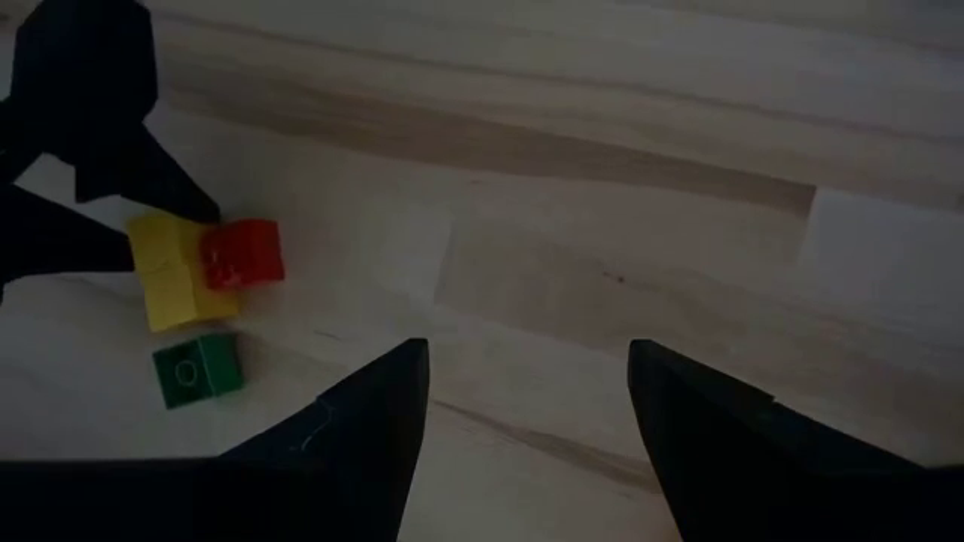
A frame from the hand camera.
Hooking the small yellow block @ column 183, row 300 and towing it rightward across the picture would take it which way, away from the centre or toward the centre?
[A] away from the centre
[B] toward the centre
B
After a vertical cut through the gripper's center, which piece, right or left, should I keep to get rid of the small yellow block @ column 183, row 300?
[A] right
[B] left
A
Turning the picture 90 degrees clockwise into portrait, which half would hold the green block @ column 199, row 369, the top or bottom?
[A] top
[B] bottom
A
